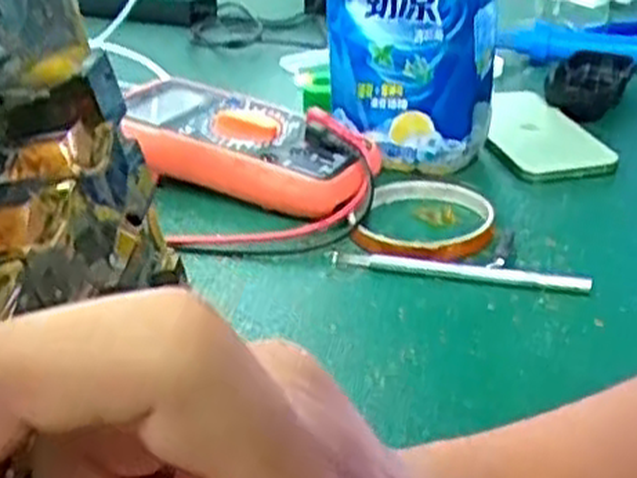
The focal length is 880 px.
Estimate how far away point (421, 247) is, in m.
0.485
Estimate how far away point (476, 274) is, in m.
0.443
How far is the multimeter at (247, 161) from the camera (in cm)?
54.1
